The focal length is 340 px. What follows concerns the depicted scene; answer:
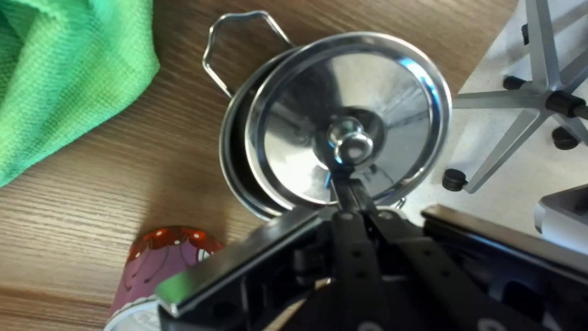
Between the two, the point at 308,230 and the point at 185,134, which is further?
the point at 185,134

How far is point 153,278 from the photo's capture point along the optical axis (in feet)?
0.563

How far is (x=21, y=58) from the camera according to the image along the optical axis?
0.122m

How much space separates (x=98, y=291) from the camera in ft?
0.737

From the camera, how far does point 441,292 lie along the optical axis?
8.3 centimetres

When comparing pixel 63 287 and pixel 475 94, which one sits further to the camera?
pixel 475 94

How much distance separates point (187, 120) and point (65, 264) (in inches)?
4.92

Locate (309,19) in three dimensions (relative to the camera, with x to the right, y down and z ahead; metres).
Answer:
(0.007, -0.074, 0.171)

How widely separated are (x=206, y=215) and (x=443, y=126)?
0.491 feet

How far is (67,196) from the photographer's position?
190 mm

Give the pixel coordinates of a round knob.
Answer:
(353,145)

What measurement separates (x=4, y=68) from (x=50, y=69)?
24 millimetres

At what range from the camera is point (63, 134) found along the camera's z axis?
0.158 metres

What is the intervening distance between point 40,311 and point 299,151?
8.11 inches

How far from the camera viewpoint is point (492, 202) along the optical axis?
134.1cm

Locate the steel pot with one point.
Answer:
[233, 179]

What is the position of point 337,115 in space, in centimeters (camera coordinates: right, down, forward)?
(2.1, -2.6, 17.3)

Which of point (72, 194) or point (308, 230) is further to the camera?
point (72, 194)

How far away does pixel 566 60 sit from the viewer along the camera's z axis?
108.4cm
